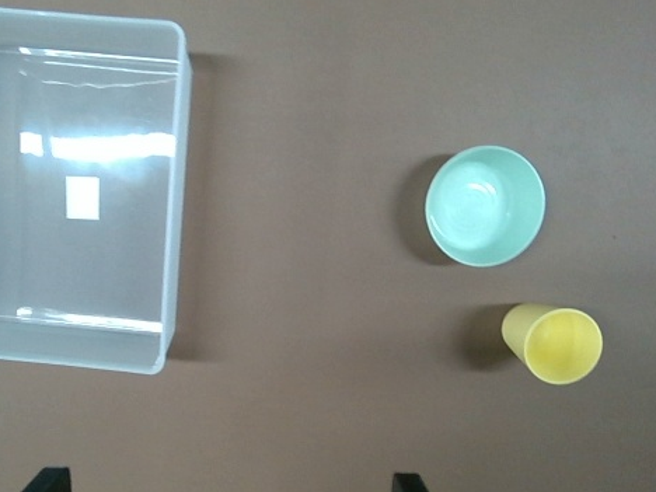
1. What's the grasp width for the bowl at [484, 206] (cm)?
about 11.7 cm
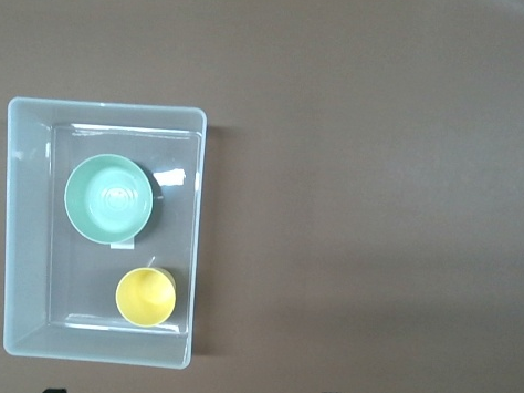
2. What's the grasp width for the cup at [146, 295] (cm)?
about 7.7 cm
